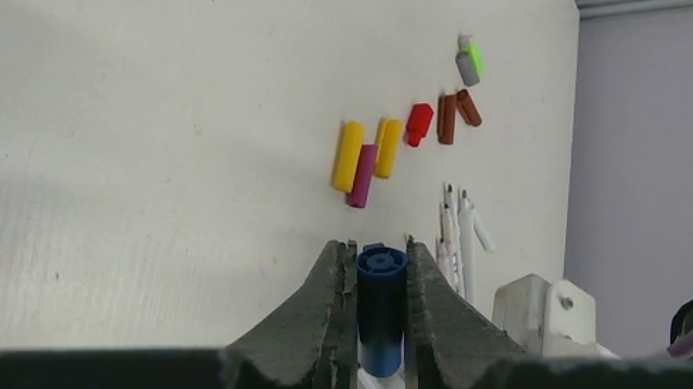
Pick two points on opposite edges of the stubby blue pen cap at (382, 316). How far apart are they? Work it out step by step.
True size ≈ 3.4 cm
Endpoints: (382, 245), (382, 378)
Size in pixels = 378 - 245 = 133 px
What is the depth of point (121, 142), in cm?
21.5
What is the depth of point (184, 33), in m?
0.240
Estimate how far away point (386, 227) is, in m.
0.383
